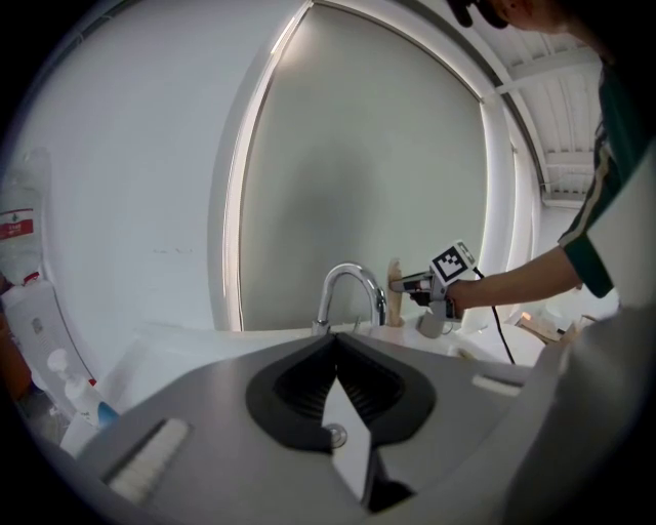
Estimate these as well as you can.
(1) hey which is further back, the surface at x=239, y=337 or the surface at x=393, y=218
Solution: The surface at x=393, y=218.
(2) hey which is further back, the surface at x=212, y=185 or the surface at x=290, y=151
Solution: The surface at x=290, y=151.
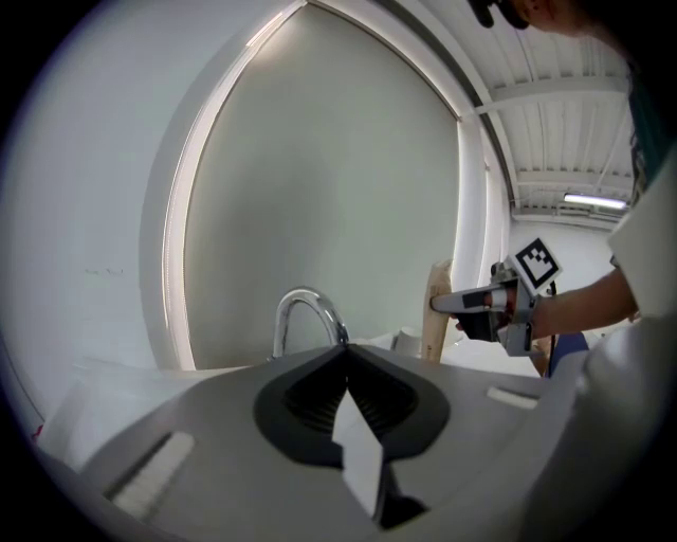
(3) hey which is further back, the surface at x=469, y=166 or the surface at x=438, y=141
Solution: The surface at x=469, y=166.
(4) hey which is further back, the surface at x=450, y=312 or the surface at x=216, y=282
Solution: The surface at x=216, y=282.
